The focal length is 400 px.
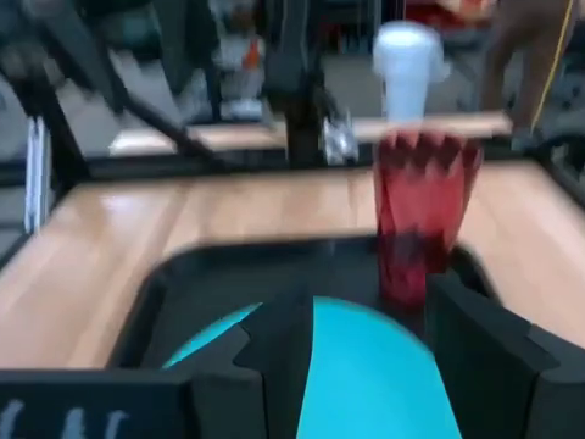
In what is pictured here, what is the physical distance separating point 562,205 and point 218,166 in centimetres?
49.1

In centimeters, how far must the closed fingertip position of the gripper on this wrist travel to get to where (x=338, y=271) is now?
32.9

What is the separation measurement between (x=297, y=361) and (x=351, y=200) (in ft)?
1.558

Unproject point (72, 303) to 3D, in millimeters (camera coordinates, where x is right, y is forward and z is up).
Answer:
(-231, 438, -88)

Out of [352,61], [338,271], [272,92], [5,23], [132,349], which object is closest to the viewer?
[5,23]

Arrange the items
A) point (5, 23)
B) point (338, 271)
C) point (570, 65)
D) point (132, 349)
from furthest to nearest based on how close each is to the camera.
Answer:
point (570, 65)
point (338, 271)
point (132, 349)
point (5, 23)

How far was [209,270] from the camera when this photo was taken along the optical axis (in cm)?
45.5

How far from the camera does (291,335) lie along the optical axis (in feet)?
0.245

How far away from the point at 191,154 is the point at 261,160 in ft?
0.342

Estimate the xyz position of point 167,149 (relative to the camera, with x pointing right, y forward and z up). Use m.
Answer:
(-0.210, 0.692, 0.119)

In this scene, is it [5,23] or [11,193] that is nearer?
[5,23]

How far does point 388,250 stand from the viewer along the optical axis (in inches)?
14.32

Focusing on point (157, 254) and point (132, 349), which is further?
point (157, 254)

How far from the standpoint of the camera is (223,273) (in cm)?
44.7

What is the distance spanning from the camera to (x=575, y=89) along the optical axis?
9.720 feet

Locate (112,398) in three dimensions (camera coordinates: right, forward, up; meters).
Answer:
(-0.016, 0.037, -0.016)

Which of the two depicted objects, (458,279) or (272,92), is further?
(272,92)

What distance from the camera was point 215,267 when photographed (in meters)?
0.457

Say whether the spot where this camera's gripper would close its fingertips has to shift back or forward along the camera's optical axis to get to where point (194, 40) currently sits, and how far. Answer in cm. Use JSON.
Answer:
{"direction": "forward", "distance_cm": 16.9}

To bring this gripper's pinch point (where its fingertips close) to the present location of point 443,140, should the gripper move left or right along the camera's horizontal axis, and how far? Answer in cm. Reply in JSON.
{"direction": "right", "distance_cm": 11.1}

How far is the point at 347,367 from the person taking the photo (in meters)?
0.330

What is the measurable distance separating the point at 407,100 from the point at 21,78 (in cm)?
196.5

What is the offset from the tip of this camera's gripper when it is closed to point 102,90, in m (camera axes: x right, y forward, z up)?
(-0.132, 0.136, 0.095)

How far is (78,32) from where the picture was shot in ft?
0.826

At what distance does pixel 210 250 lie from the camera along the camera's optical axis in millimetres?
457

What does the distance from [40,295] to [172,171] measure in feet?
0.824

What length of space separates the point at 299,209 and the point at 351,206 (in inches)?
2.81
